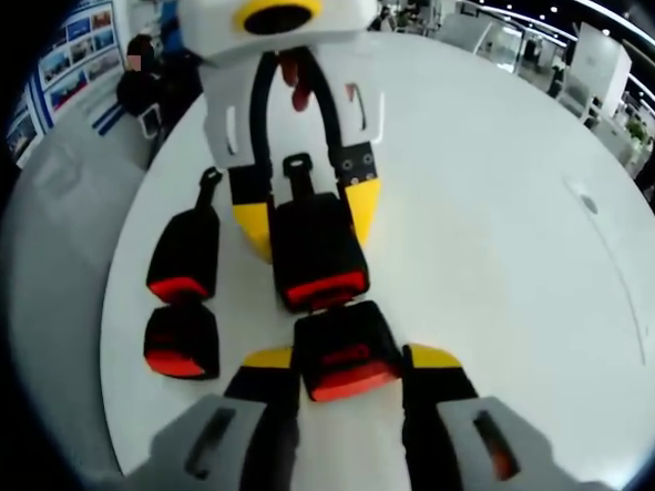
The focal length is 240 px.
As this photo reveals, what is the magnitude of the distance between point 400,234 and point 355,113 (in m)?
0.094

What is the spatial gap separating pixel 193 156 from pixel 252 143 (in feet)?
0.728

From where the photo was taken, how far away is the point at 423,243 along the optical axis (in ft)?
0.534

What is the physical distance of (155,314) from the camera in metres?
0.121

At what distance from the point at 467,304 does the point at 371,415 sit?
9.4cm

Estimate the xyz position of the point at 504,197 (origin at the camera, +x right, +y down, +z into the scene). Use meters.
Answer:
(0.176, -0.048, 0.181)

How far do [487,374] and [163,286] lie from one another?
219mm

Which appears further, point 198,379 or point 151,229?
point 151,229

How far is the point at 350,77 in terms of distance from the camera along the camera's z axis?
0.318ft

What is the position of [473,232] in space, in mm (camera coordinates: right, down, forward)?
(118, -11, 163)

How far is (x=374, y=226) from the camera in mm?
174

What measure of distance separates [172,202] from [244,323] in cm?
17.4

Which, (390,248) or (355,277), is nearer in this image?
(355,277)

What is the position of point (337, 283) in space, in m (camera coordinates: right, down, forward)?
(0.005, 0.020, 0.122)

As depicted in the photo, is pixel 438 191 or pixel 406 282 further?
pixel 438 191

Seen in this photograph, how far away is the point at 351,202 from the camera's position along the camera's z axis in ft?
0.443

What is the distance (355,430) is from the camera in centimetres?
10.1

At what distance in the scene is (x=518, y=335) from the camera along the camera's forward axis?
11.5 centimetres

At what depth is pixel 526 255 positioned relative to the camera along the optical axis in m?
0.146

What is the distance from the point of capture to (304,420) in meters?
0.107

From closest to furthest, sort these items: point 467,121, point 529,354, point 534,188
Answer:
1. point 529,354
2. point 534,188
3. point 467,121

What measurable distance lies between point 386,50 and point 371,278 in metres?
0.832

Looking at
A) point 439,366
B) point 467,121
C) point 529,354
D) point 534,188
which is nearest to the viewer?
point 439,366
